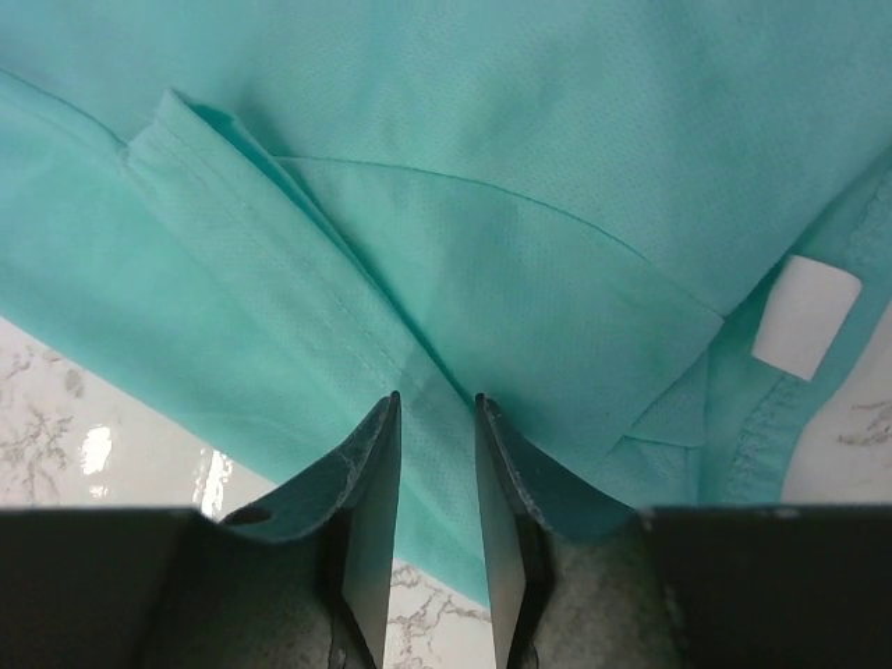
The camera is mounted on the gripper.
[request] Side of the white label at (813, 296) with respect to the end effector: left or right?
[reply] Right for the white label at (813, 296).
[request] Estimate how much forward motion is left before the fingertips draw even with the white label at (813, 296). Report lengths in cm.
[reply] Approximately 1.1 cm.
